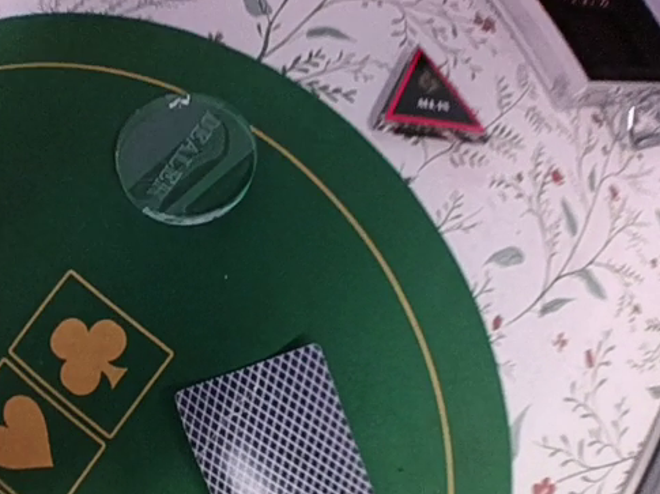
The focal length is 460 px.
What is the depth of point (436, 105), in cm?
21.6
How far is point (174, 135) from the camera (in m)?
0.185
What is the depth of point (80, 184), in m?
0.180
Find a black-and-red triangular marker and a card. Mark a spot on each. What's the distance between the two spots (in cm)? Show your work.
Black-and-red triangular marker: pixel (427, 94), depth ≈ 21.7 cm
Card: pixel (279, 462), depth ≈ 17.5 cm
Offset in the image plane ≈ 18.6 cm
Depth offset = 21.7 - 17.5 = 4.2 cm
Straight-line distance = √(offset in the image plane² + depth offset²) = √(18.6² + 4.2²) = 19.1 cm
